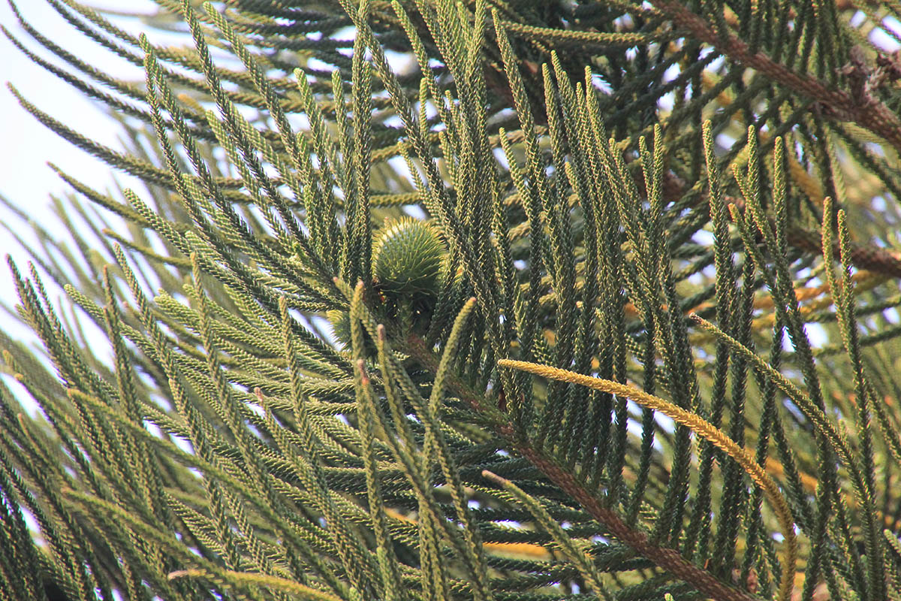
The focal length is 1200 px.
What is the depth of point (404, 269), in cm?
104.5
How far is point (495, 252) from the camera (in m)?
1.039
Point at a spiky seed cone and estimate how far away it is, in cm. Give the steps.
Position in the image: (409, 258)
Edges: (399, 218), (417, 296)
Apparent size = sqrt((417 - 399)^2 + (296 - 218)^2) = 80 px
True size ≈ 7.0 cm
Depth = focal length * true size / apparent size = 1200 * 7.0 / 80 = 105.0 cm
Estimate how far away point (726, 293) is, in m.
0.988
